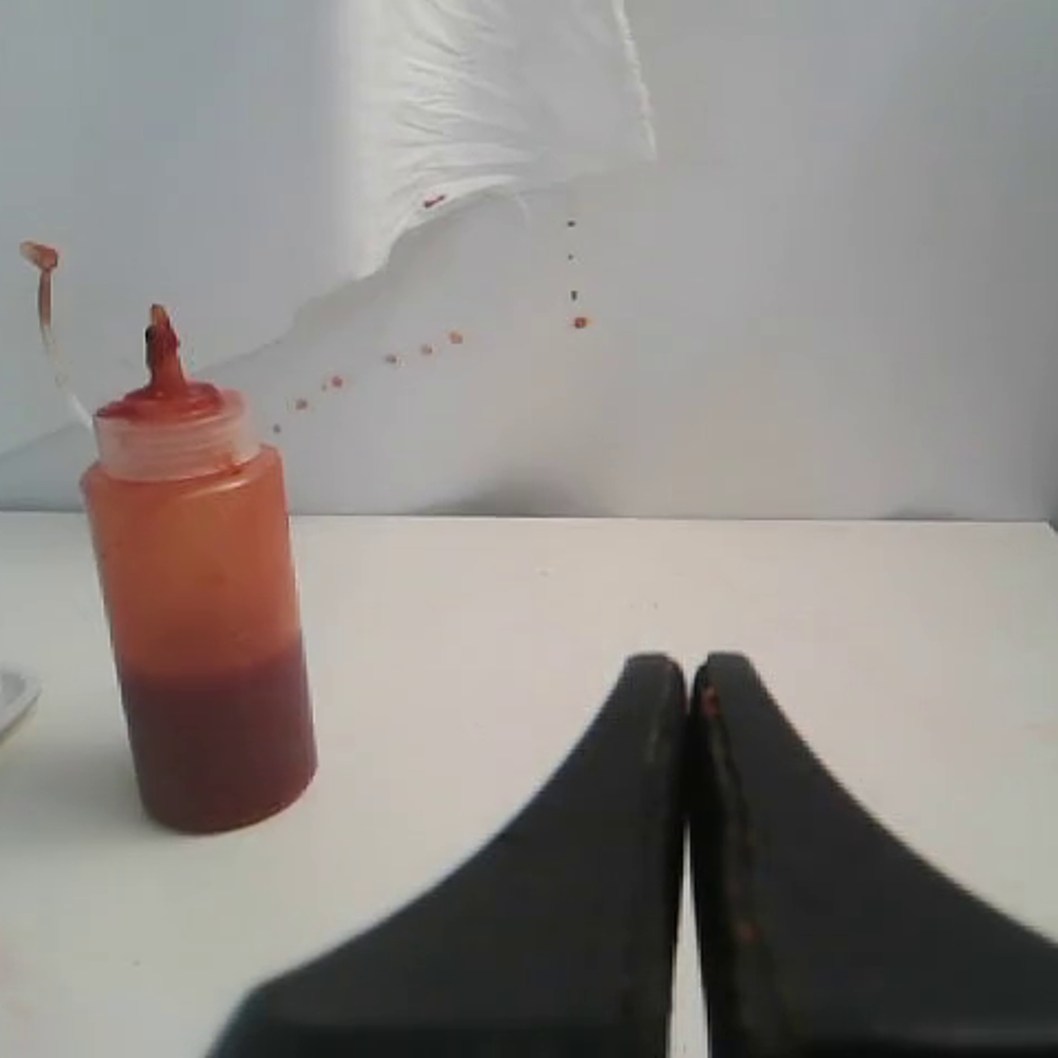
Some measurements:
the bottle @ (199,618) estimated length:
20.8 cm
